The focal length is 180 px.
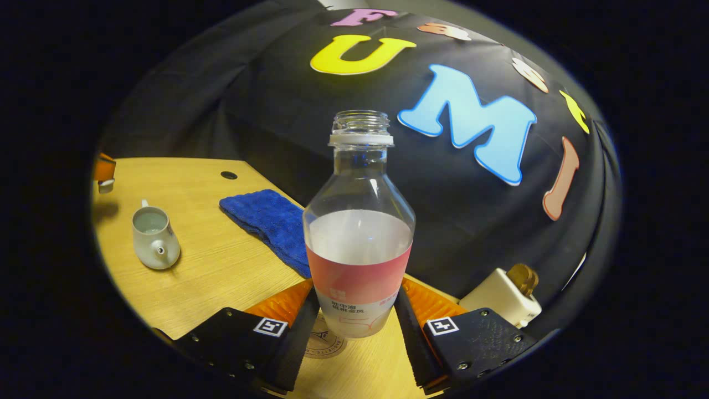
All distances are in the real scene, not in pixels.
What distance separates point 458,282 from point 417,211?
0.271m

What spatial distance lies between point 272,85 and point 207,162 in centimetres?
40.5

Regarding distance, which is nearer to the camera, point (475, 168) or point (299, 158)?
point (475, 168)

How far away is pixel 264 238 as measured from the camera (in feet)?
0.945

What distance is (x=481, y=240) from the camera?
36.7 cm

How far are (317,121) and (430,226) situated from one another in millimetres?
476

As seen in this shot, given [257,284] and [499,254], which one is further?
[499,254]

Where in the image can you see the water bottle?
(359, 233)

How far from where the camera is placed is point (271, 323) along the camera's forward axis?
6.0cm

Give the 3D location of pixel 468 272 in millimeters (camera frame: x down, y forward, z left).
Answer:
(214, 383, -315)

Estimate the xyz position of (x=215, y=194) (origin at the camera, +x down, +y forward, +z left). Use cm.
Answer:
(-2.9, 34.8, 35.5)

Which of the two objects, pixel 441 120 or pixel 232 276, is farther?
pixel 441 120

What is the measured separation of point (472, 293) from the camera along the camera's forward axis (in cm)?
33.4

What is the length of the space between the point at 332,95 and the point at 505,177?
0.563m

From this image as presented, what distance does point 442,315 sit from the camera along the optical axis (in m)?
0.071

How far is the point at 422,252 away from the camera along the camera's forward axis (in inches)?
16.70

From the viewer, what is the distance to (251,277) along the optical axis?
0.204m

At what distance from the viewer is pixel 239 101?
44.5 cm
